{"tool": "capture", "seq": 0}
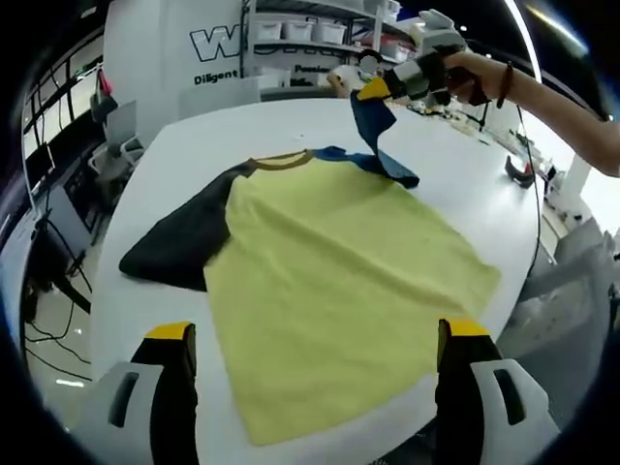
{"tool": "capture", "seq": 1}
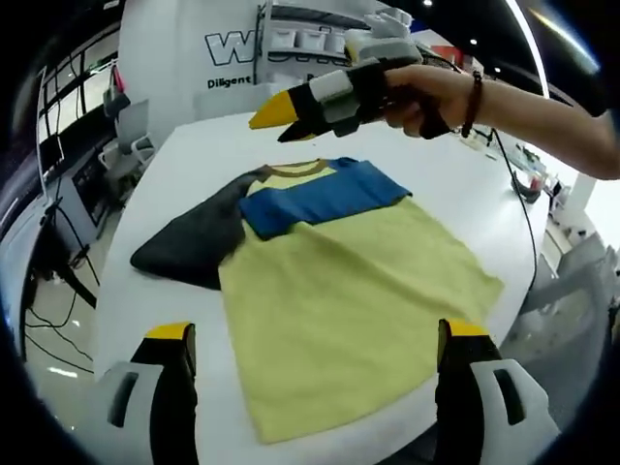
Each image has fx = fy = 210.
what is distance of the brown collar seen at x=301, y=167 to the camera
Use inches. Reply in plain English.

Its depth is about 16.1 in.

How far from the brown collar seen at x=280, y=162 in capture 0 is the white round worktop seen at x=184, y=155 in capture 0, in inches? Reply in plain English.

Around 11.1 in, point to point.

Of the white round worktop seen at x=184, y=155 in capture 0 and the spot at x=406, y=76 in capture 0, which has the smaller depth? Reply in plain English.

It looks like the spot at x=406, y=76 in capture 0 is nearer.

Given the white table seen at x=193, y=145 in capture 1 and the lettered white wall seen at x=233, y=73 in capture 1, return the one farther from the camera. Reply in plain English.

I'd go with the lettered white wall.

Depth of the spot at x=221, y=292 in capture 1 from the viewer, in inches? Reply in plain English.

That's 8.0 in.

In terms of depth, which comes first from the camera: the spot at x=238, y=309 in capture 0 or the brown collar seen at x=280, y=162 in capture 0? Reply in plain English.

Looks like the spot at x=238, y=309 in capture 0.

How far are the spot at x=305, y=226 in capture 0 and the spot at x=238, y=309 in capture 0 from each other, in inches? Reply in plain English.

Straight line: 5.0 in.

